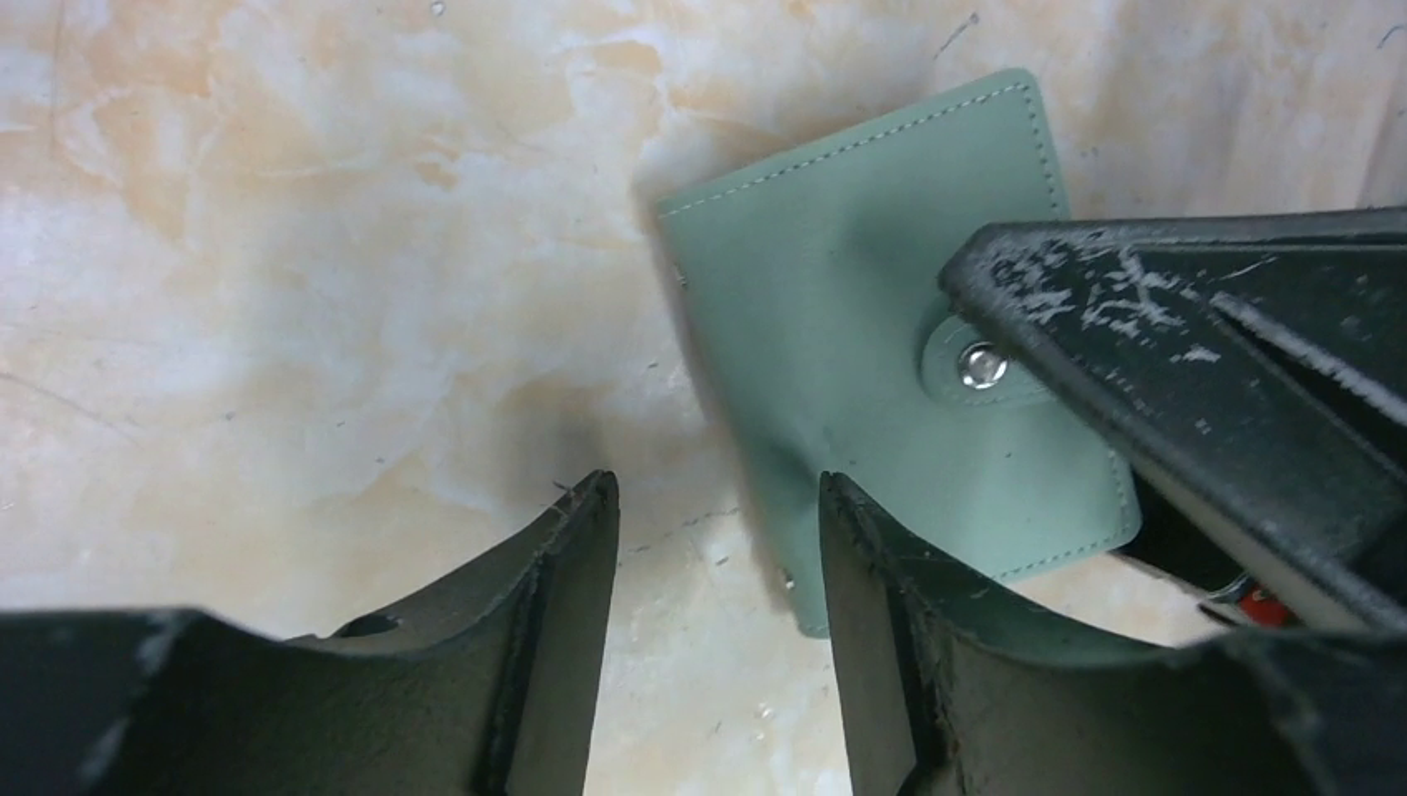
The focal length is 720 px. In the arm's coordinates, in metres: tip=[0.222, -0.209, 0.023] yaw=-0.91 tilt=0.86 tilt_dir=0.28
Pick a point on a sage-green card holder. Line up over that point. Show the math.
Sage-green card holder: at (861, 385)
Spot straight below the gripper: (691, 479)
Error right in the image ≈ 0.029 m
Error up in the image ≈ 0.021 m
Image right, in the arm's axes = (cos(yaw), sin(yaw)) = (cos(-0.91), sin(-0.91)) = (0.614, -0.790)
Image up, in the arm's axes = (-sin(yaw), cos(yaw)) = (0.790, 0.614)
Move = error right · image right + error up · image up = 0.029 · (0.614, -0.790) + 0.021 · (0.790, 0.614) = (0.034, -0.010) m
Goal = tip + move = (0.222, -0.209) + (0.034, -0.010) = (0.256, -0.219) m
Distance to move = √(0.034² + (-0.010)²) = 0.035 m
Lined up already (within 0.02 m)? 0.035 ≥ 0.02, so no
